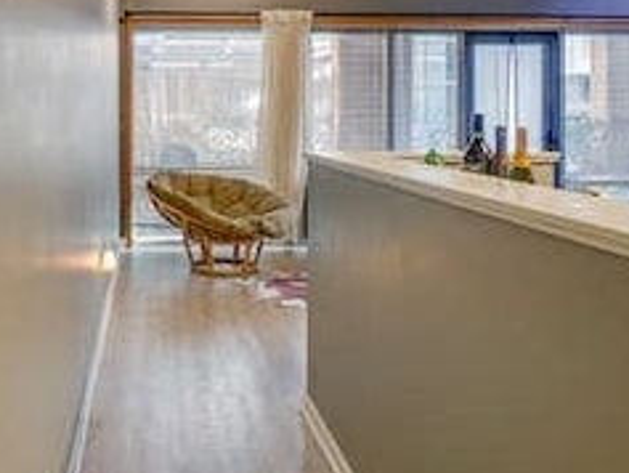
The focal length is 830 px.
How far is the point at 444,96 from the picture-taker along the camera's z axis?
7.44 m

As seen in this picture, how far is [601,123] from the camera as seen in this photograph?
7.78 metres

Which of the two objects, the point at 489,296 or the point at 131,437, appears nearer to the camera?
the point at 489,296

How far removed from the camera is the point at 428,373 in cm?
204

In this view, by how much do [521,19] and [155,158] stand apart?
11.4ft

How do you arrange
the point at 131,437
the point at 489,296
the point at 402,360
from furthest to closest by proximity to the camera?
1. the point at 131,437
2. the point at 402,360
3. the point at 489,296

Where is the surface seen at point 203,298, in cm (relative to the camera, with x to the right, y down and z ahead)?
(-74, 39, 545)

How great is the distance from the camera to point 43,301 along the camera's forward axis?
210 centimetres

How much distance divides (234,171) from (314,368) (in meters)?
4.17

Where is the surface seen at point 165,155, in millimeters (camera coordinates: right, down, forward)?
(-1309, -715, 7121)

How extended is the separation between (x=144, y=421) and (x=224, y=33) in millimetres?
4484

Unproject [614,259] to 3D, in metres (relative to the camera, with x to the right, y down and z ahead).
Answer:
(0.43, 0.03, 1.27)

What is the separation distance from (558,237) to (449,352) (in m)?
0.55

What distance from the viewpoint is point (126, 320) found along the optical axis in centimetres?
485

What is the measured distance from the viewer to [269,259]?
22.8 ft

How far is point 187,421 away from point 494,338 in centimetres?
192

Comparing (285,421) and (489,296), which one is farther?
(285,421)

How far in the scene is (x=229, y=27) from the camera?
7.00 metres

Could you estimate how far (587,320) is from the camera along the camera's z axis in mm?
1357

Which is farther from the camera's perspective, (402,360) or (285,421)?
(285,421)

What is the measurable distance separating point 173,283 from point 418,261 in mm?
4001

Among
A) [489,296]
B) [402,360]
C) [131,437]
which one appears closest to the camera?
[489,296]

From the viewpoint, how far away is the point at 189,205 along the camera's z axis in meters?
6.22
